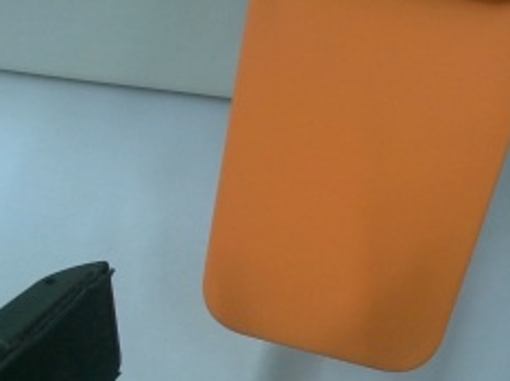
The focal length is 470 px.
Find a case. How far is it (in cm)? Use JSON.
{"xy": [375, 173], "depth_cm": 12.2}
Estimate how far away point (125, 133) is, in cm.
26.7
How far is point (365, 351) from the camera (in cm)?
13.8
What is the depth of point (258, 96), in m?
0.12
